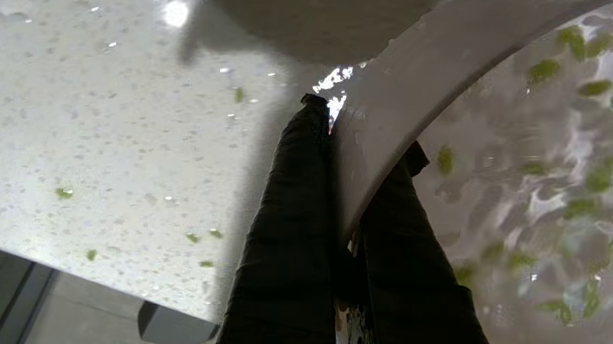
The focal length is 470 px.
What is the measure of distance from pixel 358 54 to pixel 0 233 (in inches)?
8.29

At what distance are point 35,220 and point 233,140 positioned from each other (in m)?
0.115

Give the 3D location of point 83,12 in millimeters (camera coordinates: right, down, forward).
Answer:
(-97, -70, 197)

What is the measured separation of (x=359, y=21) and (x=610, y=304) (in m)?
0.154

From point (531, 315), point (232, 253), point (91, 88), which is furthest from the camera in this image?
point (232, 253)

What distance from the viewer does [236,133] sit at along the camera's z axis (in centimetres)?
24.2

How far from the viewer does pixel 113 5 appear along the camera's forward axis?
0.199m

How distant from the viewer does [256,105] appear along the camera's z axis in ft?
0.776

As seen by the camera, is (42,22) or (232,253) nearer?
(42,22)

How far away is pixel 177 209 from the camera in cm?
25.8

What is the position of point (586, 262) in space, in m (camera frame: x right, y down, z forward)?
(0.090, 0.029, 0.153)

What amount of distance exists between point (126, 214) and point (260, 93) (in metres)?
0.100

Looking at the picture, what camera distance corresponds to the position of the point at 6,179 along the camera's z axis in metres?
0.229

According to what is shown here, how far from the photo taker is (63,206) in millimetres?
243

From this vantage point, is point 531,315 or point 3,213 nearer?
point 531,315

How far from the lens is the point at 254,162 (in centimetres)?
25.3

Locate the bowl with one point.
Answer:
(402,72)

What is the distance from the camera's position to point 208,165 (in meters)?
0.248
